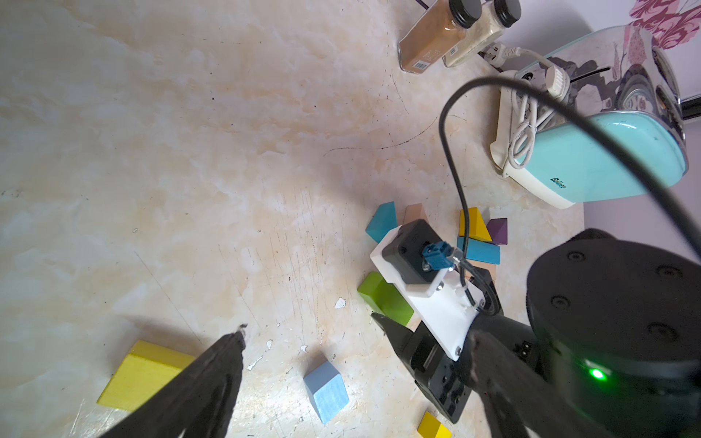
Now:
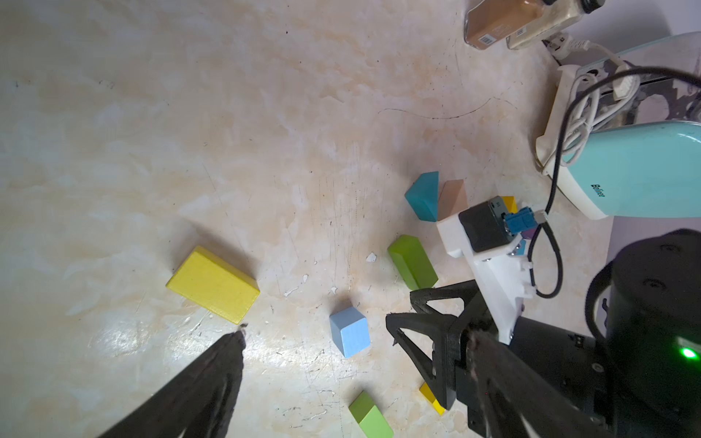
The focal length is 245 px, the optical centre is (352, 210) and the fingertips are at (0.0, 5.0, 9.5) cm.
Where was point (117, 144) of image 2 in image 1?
[31, 254]
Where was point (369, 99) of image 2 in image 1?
[312, 145]
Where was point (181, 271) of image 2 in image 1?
[115, 380]
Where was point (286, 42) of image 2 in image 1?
[213, 109]
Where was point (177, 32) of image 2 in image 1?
[89, 123]
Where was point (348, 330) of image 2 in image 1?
[322, 392]
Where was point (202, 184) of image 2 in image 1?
[136, 273]
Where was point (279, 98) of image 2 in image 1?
[213, 164]
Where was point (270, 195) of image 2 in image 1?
[216, 266]
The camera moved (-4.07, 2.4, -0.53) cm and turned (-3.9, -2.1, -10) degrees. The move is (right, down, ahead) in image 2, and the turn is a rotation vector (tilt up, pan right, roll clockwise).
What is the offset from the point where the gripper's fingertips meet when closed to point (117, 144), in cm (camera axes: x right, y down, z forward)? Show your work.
Match in image 1: (31, 254)
Lens distortion: small
Without the rotation = (31, 254) rotated by (3.9, 2.1, 10) degrees = (54, 183)
Disparity in x = 54 - 117 = -63 px
Pixels from centre = 54 - 352 = -298 px
Depth = (focal length * move right - pixels from centre * move ahead) / disparity = (245 * (-4.07) - (-298) * (-0.53)) / (-63) = (-997.15 - 157.94) / (-63) = -1155.09 / (-63) = 18.3 cm
Right of the camera: about -17.6 cm
Down from the camera: about -4.6 cm
From the fingertips = (right, down, depth) - fingertips = (-17.6, -4.6, 18.3) - (0.0, 5.0, 9.5) = (-17.6, -9.6, 8.8) cm
Would closing now pinch that exact spot? no
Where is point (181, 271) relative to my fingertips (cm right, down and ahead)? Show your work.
Match in image 1: (115, 380)
Lens distortion: small
Without the rotation = (115, 380) rotated by (3.9, 2.1, 10) degrees = (118, 312)
Disparity in x = 118 - 181 = -63 px
Pixels from centre = 118 - 352 = -234 px
Depth = (focal length * move right - pixels from centre * move ahead) / disparity = (245 * (-4.07) - (-234) * (-0.53)) / (-63) = (-997.15 - 124.02) / (-63) = -1121.17 / (-63) = 17.8 cm
Right of the camera: about -12.4 cm
Down from the camera: about 4.2 cm
From the fingertips = (right, down, depth) - fingertips = (-12.4, 4.2, 17.8) - (0.0, 5.0, 9.5) = (-12.4, -0.8, 8.3) cm
Would closing now pinch that exact spot? no
